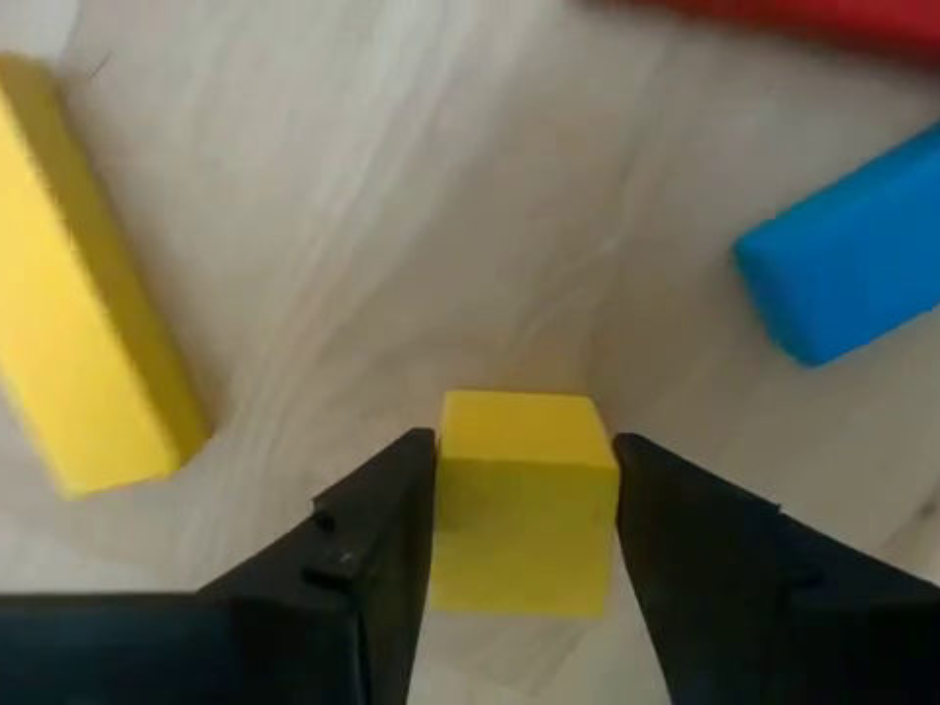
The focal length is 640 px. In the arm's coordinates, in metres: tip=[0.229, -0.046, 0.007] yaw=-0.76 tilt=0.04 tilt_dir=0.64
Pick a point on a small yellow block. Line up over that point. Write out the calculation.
Small yellow block: at (517, 496)
Where the gripper would land: (525, 469)
Error right in the image: about -0.002 m
Error up in the image: about -0.001 m
Image right, in the arm's axes = (cos(yaw), sin(yaw)) = (cos(-0.76), sin(-0.76)) = (0.725, -0.689)
Image up, in the arm's axes = (-sin(yaw), cos(yaw)) = (0.689, 0.725)
Move = error right * image right + error up * image up = -0.002 * (0.725, -0.689) + (-0.001) * (0.689, 0.725) = (-0.002, 0.001) m
New position = tip + move = (0.229, -0.046) + (-0.002, 0.001) = (0.227, -0.045) m
Distance to move = sqrt((-0.002)^2 + 0.001^2) = 0.002 m
Lined up before moving (within 0.02 m)? 0.002 < 0.02, so yes
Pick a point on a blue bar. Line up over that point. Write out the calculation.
Blue bar: at (917, 224)
Where the gripper would land: (525, 469)
Error right in the image: about 0.063 m
Error up in the image: about 0.041 m
Image right, in the arm's axes = (cos(yaw), sin(yaw)) = (cos(-0.76), sin(-0.76)) = (0.725, -0.689)
Image up, in the arm's axes = (-sin(yaw), cos(yaw)) = (0.689, 0.725)
Move = error right * image right + error up * image up = 0.063 * (0.725, -0.689) + 0.041 * (0.689, 0.725) = (0.074, -0.014) m
New position = tip + move = (0.229, -0.046) + (0.074, -0.014) = (0.303, -0.060) m
Distance to move = sqrt(0.074^2 + (-0.014)^2) = 0.075 m
Lined up before moving (within 0.02 m)? 0.075 >= 0.02, so no
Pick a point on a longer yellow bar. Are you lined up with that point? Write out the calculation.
Longer yellow bar: at (32, 265)
Where the gripper would land: (525, 469)
Error right in the image: about -0.085 m
Error up in the image: about 0.034 m
Image right, in the arm's axes = (cos(yaw), sin(yaw)) = (cos(-0.76), sin(-0.76)) = (0.725, -0.689)
Image up, in the arm's axes = (-sin(yaw), cos(yaw)) = (0.689, 0.725)
Move = error right * image right + error up * image up = -0.085 * (0.725, -0.689) + 0.034 * (0.689, 0.725) = (-0.038, 0.083) m
New position = tip + move = (0.229, -0.046) + (-0.038, 0.083) = (0.191, 0.037) m
Distance to move = sqrt((-0.038)^2 + 0.083^2) = 0.091 m
Lined up (within 0.02 m)? 0.091 >= 0.02, so no
